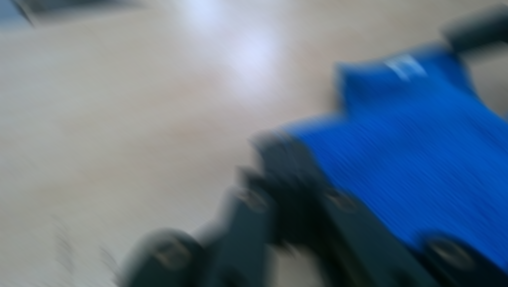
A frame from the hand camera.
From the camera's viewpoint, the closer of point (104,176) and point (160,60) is point (104,176).
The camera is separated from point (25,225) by 15.3 centimetres.
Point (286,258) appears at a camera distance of 15.2 centimetres.
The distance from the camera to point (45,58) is 24.9 centimetres.
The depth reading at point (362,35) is 31.7 centimetres.
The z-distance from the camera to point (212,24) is 30.9 centimetres.
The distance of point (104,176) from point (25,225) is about 4.9 centimetres.
